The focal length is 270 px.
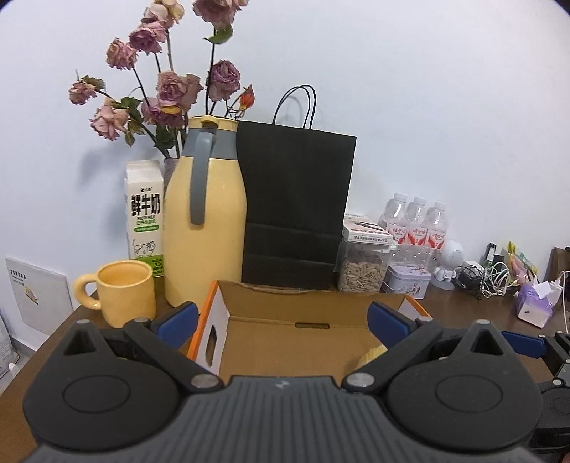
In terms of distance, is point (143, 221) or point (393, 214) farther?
point (393, 214)

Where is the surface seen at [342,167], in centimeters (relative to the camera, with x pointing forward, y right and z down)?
(49.1, 11.4, -13.6)

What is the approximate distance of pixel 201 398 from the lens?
0.052 metres

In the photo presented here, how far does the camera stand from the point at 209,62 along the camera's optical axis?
0.517 m

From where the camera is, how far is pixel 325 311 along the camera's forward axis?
1.387ft

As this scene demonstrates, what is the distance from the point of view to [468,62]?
50.8 cm

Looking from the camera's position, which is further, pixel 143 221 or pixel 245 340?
pixel 143 221

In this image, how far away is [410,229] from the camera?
24.16 inches

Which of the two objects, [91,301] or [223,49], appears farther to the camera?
[223,49]

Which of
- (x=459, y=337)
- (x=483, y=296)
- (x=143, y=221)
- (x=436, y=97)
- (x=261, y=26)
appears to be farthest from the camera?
(x=483, y=296)

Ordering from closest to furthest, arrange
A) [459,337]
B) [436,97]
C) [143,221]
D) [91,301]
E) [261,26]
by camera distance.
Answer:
[459,337], [91,301], [143,221], [261,26], [436,97]

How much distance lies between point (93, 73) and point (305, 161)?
0.656 m

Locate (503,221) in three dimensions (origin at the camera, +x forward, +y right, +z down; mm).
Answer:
(662, 735, -54)

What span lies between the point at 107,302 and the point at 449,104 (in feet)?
2.889

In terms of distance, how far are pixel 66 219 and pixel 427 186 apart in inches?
41.50

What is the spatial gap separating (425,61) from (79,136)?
3.198 feet

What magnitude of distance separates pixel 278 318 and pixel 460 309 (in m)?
0.456

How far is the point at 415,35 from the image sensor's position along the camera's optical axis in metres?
0.494

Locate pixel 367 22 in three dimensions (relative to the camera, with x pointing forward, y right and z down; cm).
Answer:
(48.8, 21.5, -54.9)

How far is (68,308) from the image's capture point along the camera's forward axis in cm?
69.3

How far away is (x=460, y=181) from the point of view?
2.046ft

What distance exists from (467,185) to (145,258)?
84.7 centimetres

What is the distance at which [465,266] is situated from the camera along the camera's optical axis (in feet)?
2.114
